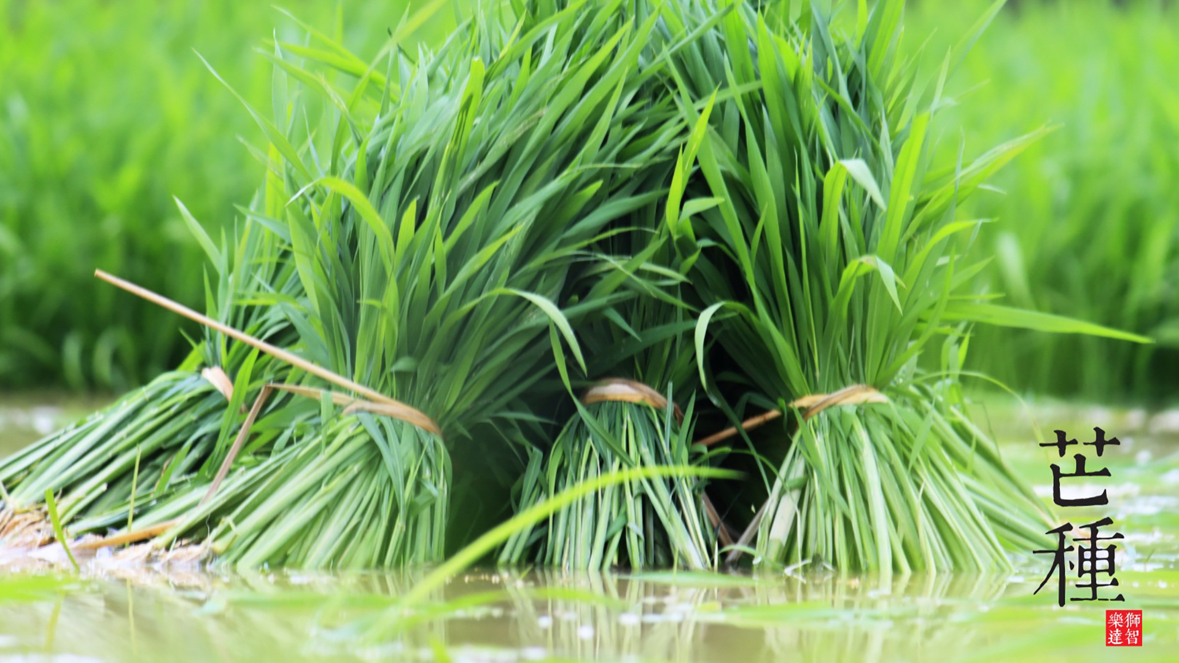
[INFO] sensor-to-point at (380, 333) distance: 39.0 inches
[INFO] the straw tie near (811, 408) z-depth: 40.7 inches
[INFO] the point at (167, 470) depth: 42.5 inches
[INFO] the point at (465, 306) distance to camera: 38.3 inches
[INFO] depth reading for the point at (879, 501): 39.7 inches
